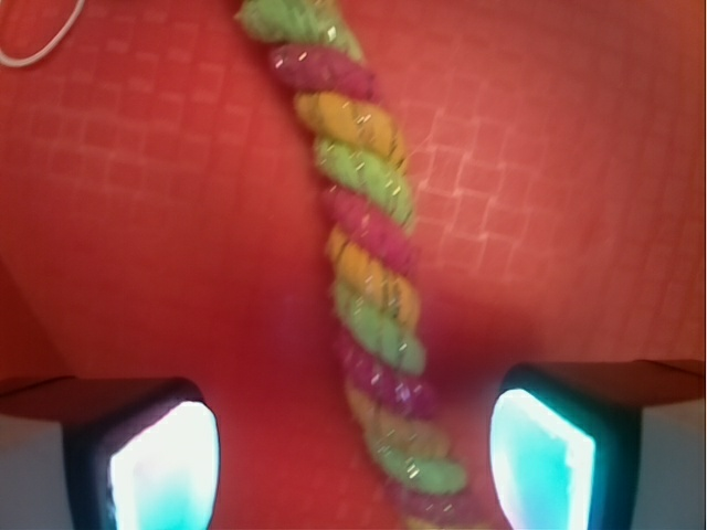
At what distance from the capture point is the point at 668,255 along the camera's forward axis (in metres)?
0.086

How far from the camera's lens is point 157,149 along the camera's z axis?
87 mm

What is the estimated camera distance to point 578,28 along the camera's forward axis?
8.1 cm

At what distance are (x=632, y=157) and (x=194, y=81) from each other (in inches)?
4.27

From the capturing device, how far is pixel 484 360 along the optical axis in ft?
0.296

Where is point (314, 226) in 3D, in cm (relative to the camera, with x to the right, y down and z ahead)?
(-0.5, -1.0, 8.8)

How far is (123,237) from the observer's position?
89mm

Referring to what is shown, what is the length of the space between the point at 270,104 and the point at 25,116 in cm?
6.6

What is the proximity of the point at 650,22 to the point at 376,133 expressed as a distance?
0.082 m

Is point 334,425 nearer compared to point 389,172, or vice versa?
point 389,172

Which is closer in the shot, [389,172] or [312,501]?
[389,172]

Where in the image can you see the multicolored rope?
(371,286)

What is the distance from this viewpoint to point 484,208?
3.40 inches

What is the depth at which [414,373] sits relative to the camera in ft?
0.258

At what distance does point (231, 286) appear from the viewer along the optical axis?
0.090m

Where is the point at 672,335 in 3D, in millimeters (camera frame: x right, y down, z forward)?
(89, 17, 88)

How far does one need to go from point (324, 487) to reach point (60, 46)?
13.4 centimetres
